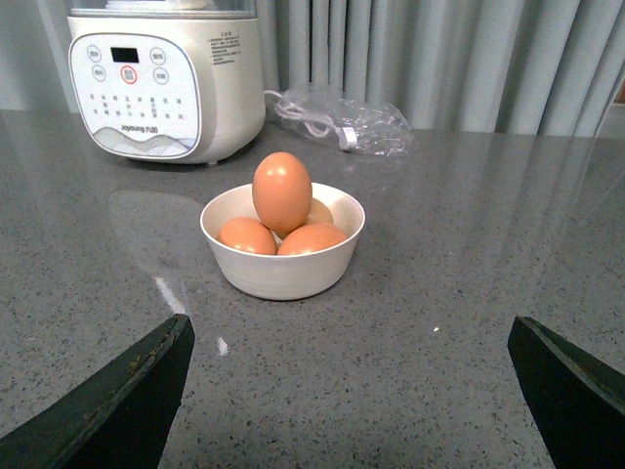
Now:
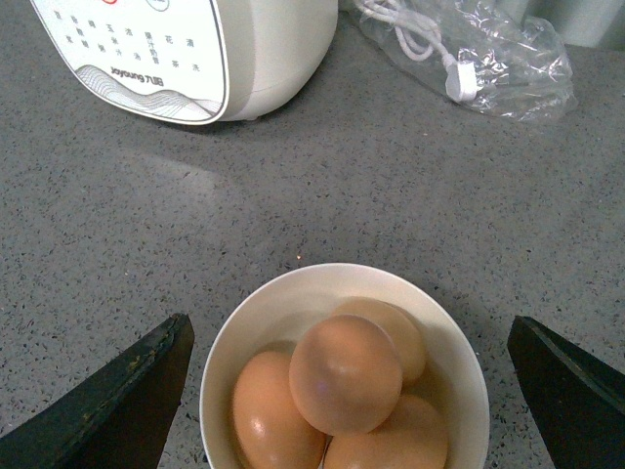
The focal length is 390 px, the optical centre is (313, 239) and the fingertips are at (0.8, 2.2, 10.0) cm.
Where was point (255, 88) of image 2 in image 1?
[217, 133]
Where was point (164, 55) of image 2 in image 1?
[161, 111]
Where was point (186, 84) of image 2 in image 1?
[173, 129]
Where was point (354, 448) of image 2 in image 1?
[292, 236]
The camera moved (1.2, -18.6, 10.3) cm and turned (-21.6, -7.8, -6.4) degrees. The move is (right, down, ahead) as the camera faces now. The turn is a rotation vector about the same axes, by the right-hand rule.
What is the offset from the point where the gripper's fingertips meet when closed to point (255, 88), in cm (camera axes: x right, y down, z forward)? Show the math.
In image 1: (217, 133)
Lens distortion: small
Without the rotation = (217, 133) rotated by (21.6, 7.8, 6.4) degrees = (282, -57)
Parallax in y = -57 − 88 = -145 px
Pixels from centre = -57 − 239 = -296 px
Depth = (focal length × move down − pixels from centre × move ahead) ÷ parallax = (390 × (-18.6) − (-296) × 10.3) ÷ (-145) = (-7254 − (-3048.8)) ÷ (-145) = -4205.2 ÷ (-145) = 29.0 cm
Right of the camera = (x − centre x) × depth ÷ focal length = (255 − 313) × 29.0 ÷ 390 = -4.3 cm
Down from the camera = (y − centre y) × depth ÷ focal length = (88 − 239) × 29.0 ÷ 390 = -11.2 cm
From the fingertips = (right, down, depth) − fingertips = (-4.3, -11.2, 29.0) − (0.8, 2.2, 10.0) = (-5.1, -13.4, 19.0) cm
Would closing now pinch that exact spot? no
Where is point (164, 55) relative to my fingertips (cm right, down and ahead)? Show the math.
In image 1: (161, 111)
Lens distortion: small
Without the rotation = (161, 111) rotated by (21.6, 7.8, 6.4) degrees = (219, -92)
Parallax in y = -92 − 55 = -147 px
Pixels from centre = -92 − 239 = -331 px
Depth = (focal length × move down − pixels from centre × move ahead) ÷ parallax = (390 × (-18.6) − (-331) × 10.3) ÷ (-147) = (-7254 − (-3409.3)) ÷ (-147) = -3844.7 ÷ (-147) = 26.2 cm
Right of the camera ≈ -10.1 cm
Down from the camera ≈ -12.5 cm
From the fingertips = (right, down, depth) − fingertips = (-10.1, -12.5, 26.2) − (0.8, 2.2, 10.0) = (-10.9, -14.7, 16.2) cm
Would closing now pinch that exact spot? no
